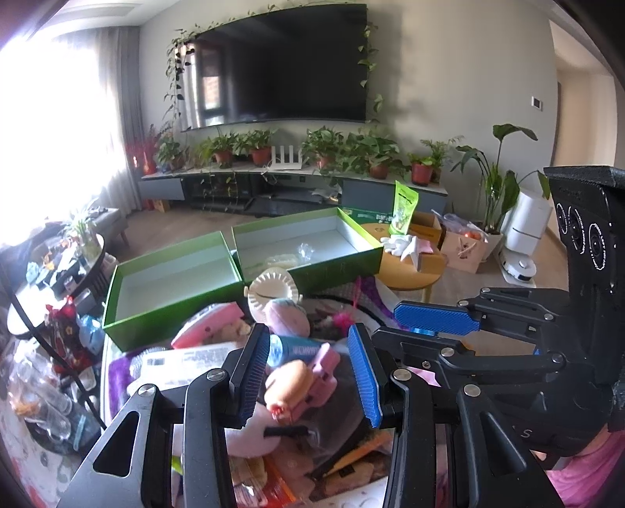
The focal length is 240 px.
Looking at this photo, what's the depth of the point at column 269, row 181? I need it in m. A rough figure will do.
1.70 m
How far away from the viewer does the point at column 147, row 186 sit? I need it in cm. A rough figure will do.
193 cm
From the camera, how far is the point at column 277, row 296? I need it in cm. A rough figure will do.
37 cm
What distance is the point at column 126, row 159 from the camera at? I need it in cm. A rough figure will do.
178 cm
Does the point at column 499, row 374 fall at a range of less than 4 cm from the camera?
No
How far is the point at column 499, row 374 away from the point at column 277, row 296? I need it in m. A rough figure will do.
0.33 m
